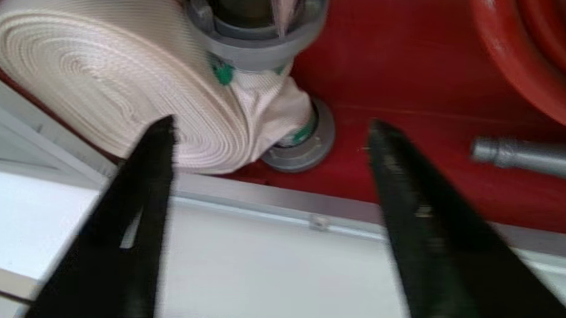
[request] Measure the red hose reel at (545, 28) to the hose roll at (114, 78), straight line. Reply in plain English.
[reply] 30.3 centimeters
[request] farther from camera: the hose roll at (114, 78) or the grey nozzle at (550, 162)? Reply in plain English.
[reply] The grey nozzle, by depth.
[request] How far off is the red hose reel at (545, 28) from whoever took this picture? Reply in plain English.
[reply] Somewhere near 23.5 centimeters.
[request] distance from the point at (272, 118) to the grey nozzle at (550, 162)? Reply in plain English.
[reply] They're about 28.1 centimeters apart.
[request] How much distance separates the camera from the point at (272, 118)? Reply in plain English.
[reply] The camera is 44.6 centimeters from the point at (272, 118).
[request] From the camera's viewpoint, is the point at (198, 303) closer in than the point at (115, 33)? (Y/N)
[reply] N
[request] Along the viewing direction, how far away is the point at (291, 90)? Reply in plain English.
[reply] Around 45.0 centimeters.
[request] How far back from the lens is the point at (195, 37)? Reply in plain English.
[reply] Its depth is about 30.0 centimeters.
